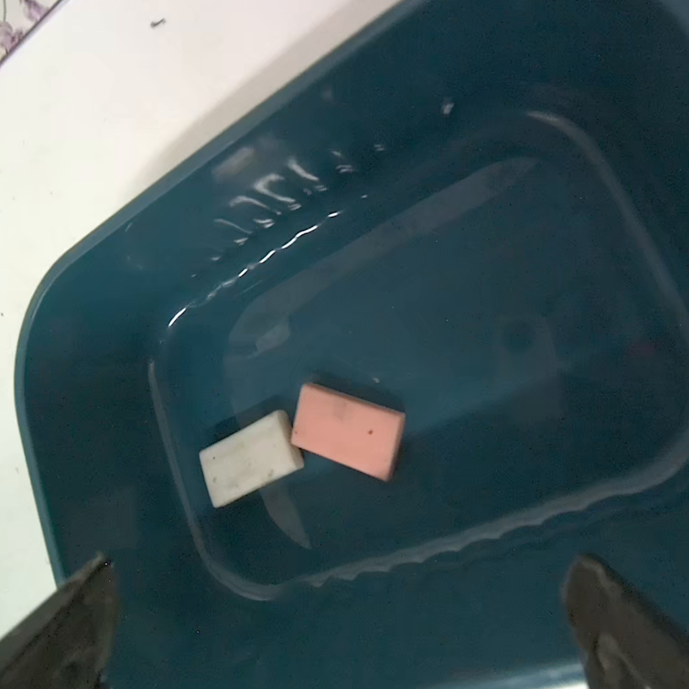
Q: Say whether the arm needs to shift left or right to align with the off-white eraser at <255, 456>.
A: left
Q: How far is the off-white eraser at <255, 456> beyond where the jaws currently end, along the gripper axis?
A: 9.1 cm
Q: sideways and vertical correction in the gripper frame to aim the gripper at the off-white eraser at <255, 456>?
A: 3.9 cm to the left / 5.0 cm down
